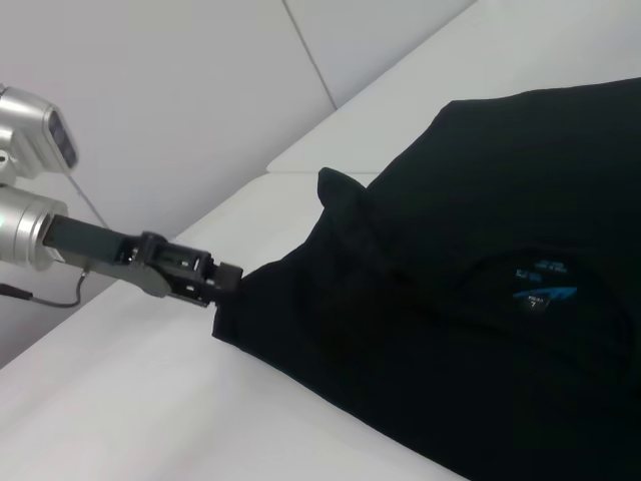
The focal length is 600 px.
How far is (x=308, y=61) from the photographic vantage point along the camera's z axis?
95.5 centimetres

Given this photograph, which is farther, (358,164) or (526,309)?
(358,164)

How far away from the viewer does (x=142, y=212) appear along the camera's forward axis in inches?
33.53

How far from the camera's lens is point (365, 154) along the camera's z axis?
739 mm

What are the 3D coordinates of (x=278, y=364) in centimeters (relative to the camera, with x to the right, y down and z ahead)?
(-3.4, 8.8, 43.8)

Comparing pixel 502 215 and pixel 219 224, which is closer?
pixel 502 215

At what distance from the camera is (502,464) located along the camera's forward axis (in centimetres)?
28.6

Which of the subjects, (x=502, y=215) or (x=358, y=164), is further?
(x=358, y=164)

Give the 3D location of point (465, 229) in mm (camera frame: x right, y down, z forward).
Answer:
(109, -9, 477)

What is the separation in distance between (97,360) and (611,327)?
18.94 inches

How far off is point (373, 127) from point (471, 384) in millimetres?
525

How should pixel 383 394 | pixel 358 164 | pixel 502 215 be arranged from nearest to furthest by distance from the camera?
pixel 383 394 < pixel 502 215 < pixel 358 164

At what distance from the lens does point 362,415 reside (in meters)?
0.36

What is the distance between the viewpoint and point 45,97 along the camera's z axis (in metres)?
0.77

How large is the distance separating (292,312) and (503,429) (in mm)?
213

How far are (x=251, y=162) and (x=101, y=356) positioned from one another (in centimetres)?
40.8

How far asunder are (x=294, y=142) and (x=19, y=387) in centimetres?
52.0

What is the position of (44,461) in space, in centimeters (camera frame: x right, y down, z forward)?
(-22.8, 17.8, 49.6)

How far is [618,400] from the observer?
28.5cm

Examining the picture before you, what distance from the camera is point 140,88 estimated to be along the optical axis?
2.711 feet

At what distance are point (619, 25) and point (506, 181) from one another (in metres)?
0.32

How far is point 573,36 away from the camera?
73.5 cm

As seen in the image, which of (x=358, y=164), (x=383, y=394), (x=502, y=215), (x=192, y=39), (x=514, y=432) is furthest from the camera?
(x=192, y=39)
